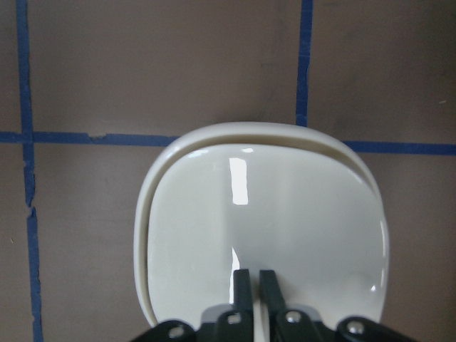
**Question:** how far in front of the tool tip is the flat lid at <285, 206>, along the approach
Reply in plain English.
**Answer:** The fingertips would draw level with the flat lid at <285, 206> after a forward move of 0.02 metres.

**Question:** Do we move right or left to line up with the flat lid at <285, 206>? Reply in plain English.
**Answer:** Relative to my fingers, the flat lid at <285, 206> is on my right.

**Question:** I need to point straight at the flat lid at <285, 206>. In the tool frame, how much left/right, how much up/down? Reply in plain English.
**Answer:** The alignment correction needed for the flat lid at <285, 206> in the gripper's own frame is 0.02 metres to the right and 0.04 metres up.

